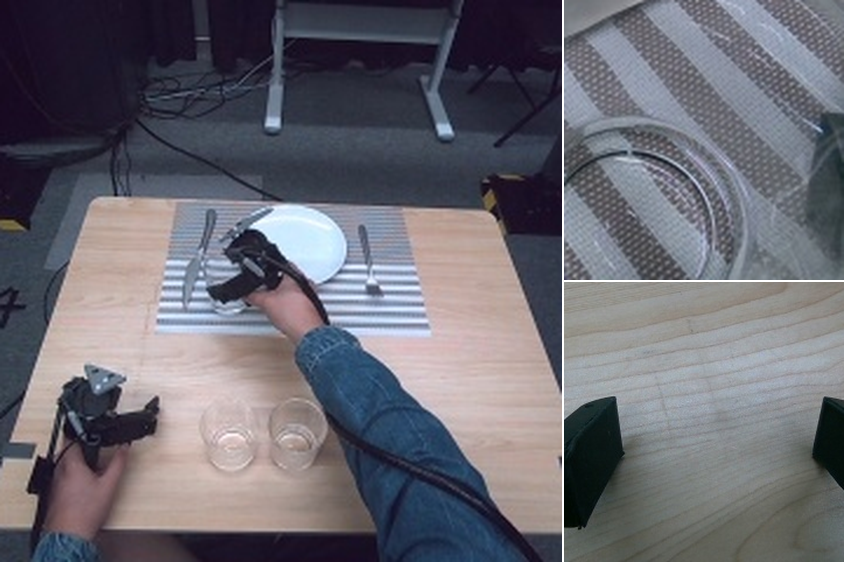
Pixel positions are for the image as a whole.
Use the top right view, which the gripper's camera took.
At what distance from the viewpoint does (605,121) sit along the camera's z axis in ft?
0.49

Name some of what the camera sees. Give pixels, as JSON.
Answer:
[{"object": "clear glass", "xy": [656, 177]}]

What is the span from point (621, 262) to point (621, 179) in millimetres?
24

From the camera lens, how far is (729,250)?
14.2 centimetres

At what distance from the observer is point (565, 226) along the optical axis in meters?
0.14

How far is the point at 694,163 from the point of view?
15.2 centimetres

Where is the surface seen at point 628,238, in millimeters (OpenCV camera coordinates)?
(-22, 29, 150)

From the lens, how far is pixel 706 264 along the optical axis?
0.469ft

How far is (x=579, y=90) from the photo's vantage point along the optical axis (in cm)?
14.1

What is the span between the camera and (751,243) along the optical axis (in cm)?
13.7

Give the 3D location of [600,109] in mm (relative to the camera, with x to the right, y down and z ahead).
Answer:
(-30, -9, 146)

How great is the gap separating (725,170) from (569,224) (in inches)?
1.81

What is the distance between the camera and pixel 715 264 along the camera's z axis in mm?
141
